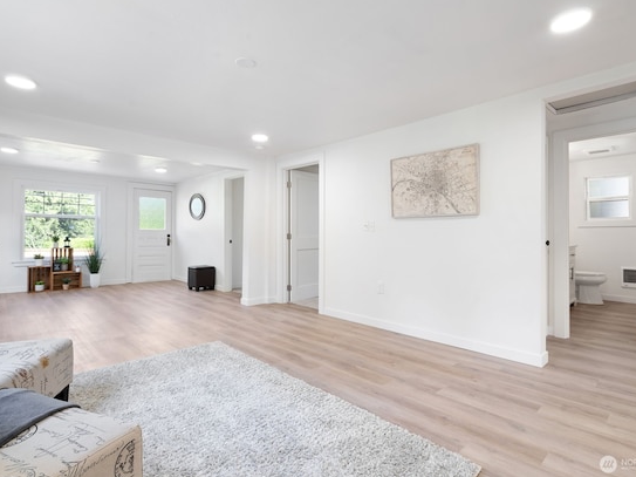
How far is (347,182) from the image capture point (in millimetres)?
4352

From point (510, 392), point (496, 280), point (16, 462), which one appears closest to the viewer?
point (16, 462)

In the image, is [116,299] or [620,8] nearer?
[620,8]

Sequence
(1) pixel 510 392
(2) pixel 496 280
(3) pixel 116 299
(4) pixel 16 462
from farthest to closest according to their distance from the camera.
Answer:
(3) pixel 116 299 > (2) pixel 496 280 > (1) pixel 510 392 > (4) pixel 16 462

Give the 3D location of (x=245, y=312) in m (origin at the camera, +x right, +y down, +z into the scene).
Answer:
(-1.01, 1.02, 4.70)

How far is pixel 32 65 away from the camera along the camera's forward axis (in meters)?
2.35

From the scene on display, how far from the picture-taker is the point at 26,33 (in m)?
1.97

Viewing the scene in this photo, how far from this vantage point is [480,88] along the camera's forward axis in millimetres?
2793

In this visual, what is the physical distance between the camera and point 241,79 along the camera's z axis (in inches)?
102

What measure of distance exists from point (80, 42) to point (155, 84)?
0.64 meters

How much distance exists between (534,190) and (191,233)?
6485 mm

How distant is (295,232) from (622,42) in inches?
164

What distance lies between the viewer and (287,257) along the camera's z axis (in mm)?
5405

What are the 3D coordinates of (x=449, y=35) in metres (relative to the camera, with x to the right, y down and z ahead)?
(0.78, -1.22, 2.04)

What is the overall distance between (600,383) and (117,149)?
4.98 meters

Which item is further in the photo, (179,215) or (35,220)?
(179,215)

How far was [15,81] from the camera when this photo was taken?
2594 mm

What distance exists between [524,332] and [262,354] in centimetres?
224

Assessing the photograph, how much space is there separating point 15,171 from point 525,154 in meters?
8.07

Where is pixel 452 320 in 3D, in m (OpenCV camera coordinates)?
(1.31, 0.79, 3.34)

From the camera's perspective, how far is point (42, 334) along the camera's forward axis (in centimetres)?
362

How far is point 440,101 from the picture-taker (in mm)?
3062

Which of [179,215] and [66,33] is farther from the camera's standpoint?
[179,215]
